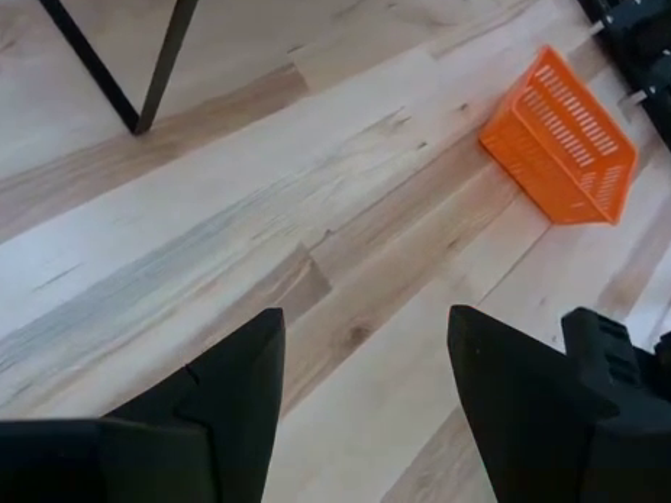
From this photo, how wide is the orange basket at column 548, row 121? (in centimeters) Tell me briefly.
The real width of the orange basket at column 548, row 121 is roughly 16.0 cm.
